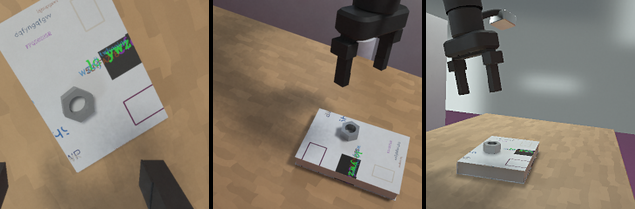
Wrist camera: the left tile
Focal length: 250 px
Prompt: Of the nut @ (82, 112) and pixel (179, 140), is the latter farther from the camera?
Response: yes

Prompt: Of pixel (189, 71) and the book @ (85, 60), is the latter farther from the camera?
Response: no

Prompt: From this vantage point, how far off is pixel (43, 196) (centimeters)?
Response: 31.6 cm, roughly.

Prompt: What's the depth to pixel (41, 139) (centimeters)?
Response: I'd say 29.9 cm.

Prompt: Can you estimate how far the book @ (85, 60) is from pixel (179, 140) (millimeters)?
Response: roughly 173 mm

